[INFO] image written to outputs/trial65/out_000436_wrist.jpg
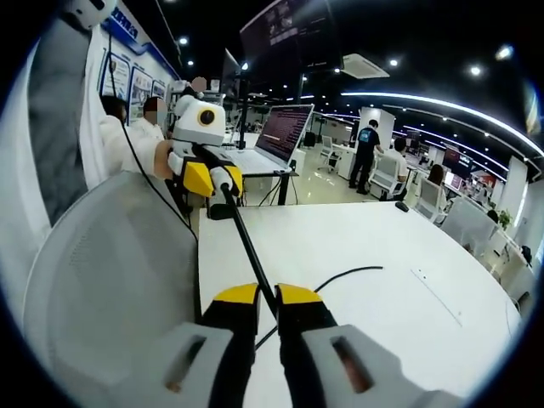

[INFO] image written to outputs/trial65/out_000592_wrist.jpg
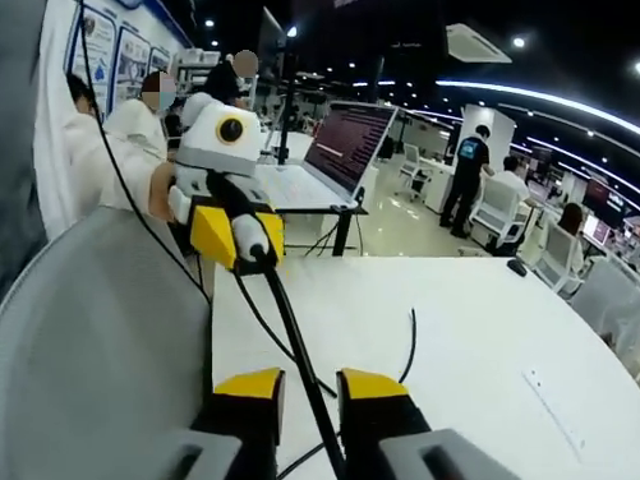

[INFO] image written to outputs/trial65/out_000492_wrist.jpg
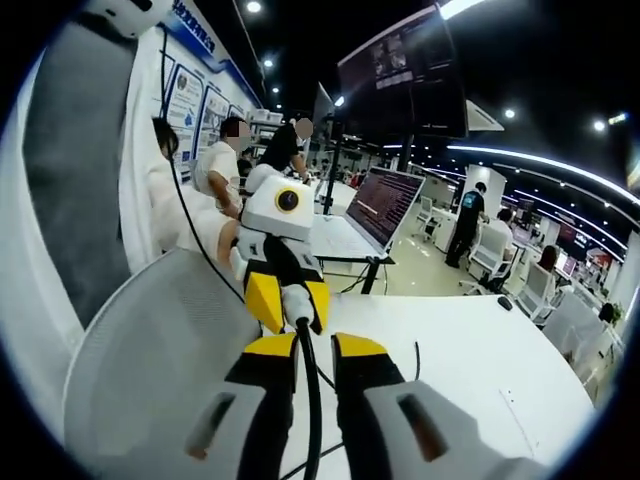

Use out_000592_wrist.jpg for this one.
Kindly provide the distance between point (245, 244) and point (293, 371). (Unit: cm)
It's about 27.7 centimetres.
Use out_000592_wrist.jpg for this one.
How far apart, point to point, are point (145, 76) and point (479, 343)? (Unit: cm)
Straight line: 366.1 centimetres.
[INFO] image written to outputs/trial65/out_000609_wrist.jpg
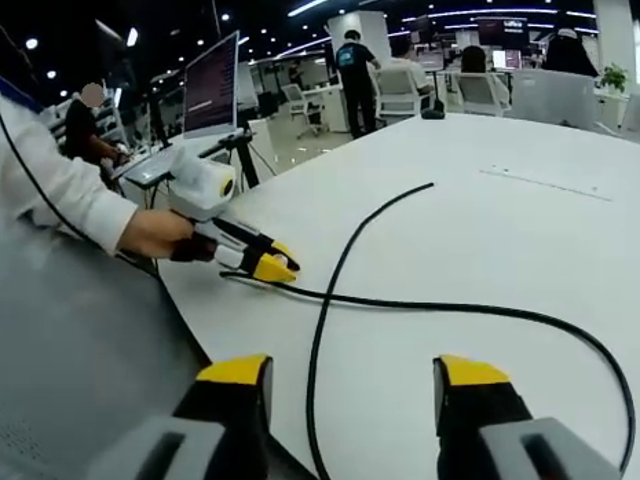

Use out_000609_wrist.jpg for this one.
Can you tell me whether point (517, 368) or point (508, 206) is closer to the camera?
Looks like point (517, 368).
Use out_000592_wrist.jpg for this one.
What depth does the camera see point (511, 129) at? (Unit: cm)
Its depth is about 452.8 centimetres.
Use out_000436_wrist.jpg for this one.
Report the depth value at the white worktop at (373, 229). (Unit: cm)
It's about 60.7 centimetres away.
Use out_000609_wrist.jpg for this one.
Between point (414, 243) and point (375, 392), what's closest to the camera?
The nearer one is point (375, 392).
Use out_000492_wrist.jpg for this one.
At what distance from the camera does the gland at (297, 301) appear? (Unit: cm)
15.1 centimetres or so.
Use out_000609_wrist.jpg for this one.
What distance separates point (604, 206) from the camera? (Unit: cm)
Close to 31.1 centimetres.
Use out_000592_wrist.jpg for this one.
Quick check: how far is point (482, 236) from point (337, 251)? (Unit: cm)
285.7 centimetres or so.
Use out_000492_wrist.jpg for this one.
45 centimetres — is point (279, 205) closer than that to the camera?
Yep
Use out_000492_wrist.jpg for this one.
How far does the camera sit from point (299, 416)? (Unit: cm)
25.6 centimetres.
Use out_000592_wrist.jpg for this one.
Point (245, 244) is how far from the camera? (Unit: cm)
The depth is 16.1 centimetres.
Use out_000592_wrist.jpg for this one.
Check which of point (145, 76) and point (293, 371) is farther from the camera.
Point (145, 76) is farther.
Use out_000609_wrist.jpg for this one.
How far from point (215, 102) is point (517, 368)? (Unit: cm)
Estimated: 77.7 centimetres.
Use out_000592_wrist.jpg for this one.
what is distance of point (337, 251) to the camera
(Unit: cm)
Close to 84.3 centimetres.
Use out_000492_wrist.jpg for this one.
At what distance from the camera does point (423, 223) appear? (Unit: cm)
It's 418.1 centimetres away.
